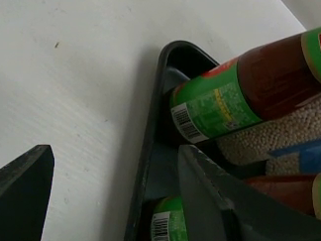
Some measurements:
Prompt: Estimate depth: the bottles at (282, 70). [cm]
Response: 24.4

Prompt: With respect to the gripper, is the bottles at (282, 70) located on the left or on the right?
Response: right

